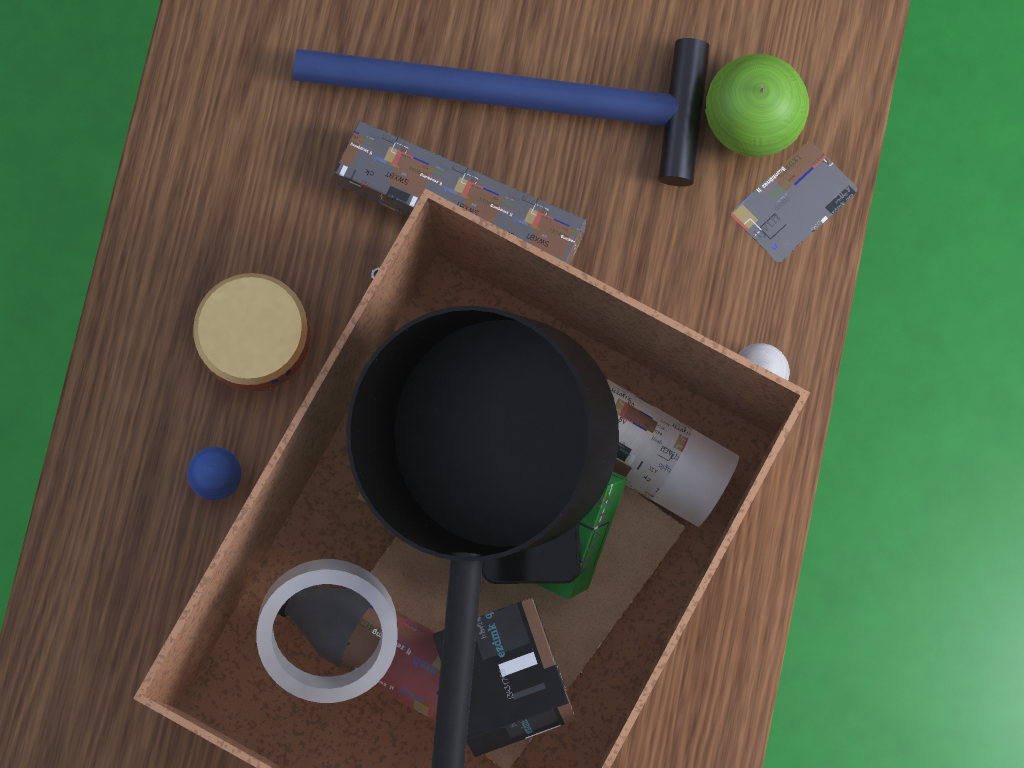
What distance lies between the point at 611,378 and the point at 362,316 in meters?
0.24

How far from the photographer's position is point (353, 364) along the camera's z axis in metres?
1.72

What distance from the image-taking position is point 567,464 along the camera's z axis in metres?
1.67

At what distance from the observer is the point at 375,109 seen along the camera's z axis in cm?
184.9

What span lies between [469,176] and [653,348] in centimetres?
19.8

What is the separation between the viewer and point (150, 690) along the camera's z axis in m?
1.61

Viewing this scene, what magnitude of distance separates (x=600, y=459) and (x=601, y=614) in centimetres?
18.0

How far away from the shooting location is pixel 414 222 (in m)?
1.66

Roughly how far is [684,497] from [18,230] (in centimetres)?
124.0

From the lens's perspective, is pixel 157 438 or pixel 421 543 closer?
pixel 421 543

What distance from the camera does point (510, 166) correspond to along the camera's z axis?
1.84 meters

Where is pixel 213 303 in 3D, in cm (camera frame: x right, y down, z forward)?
(-22.2, -6.0, 178.5)

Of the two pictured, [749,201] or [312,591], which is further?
[749,201]

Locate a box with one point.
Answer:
(513, 680)

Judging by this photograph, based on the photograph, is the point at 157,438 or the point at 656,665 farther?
the point at 157,438

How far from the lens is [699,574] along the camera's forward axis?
177.8cm

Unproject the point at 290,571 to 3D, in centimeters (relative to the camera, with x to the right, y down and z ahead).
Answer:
(-15.3, 12.9, 165.5)

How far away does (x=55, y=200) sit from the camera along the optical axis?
273.5 centimetres
